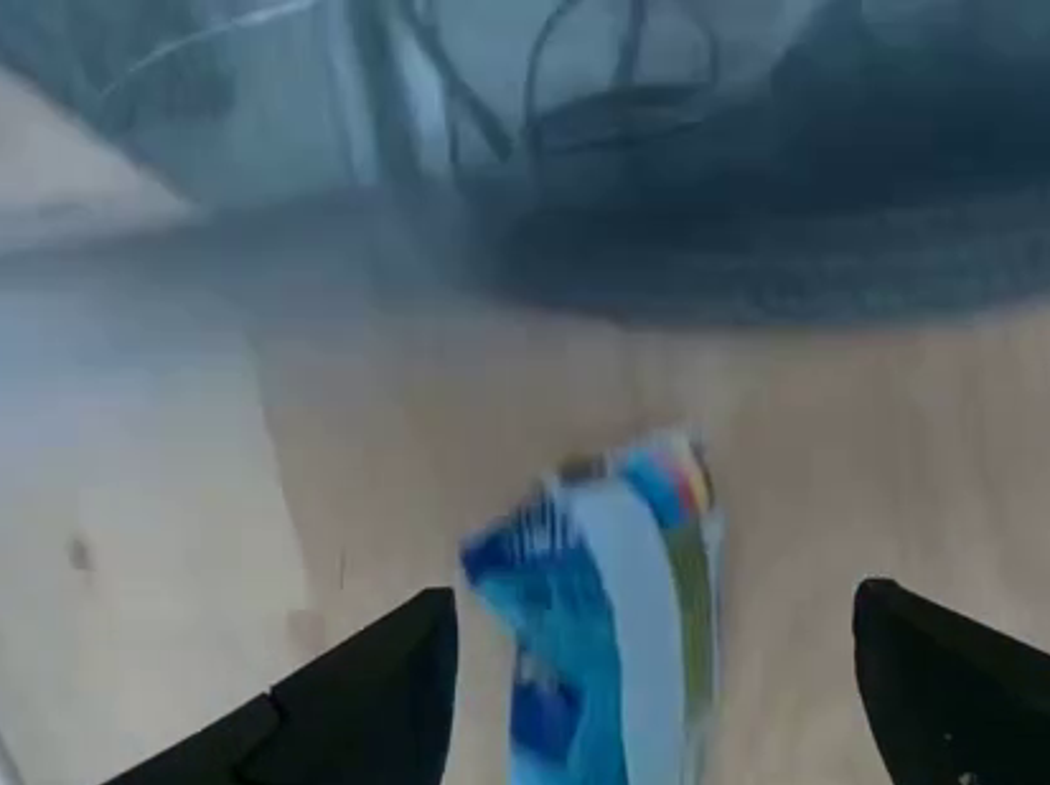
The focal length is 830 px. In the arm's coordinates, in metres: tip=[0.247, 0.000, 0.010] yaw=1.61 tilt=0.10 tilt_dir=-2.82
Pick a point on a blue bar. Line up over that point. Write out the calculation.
Blue bar: at (606, 674)
Where the gripper would land: (649, 607)
Error right in the picture: about -0.005 m
Error up in the picture: about -0.009 m
Picture right, in the arm's axes = (cos(yaw), sin(yaw)) = (cos(1.61), sin(1.61)) = (-0.039, 0.999)
Picture up, in the arm's axes = (-sin(yaw), cos(yaw)) = (-0.999, -0.039)
Move = error right * picture right + error up * picture up = -0.005 * (-0.039, 0.999) + (-0.009) * (-0.999, -0.039) = (0.009, -0.005) m
Goal = tip + move = (0.247, 0.000) + (0.009, -0.005) = (0.256, -0.005) m
Distance to move = sqrt(0.009^2 + (-0.005)^2) = 0.010 m
Lined up already (within 0.02 m)? 0.010 < 0.02, so yes
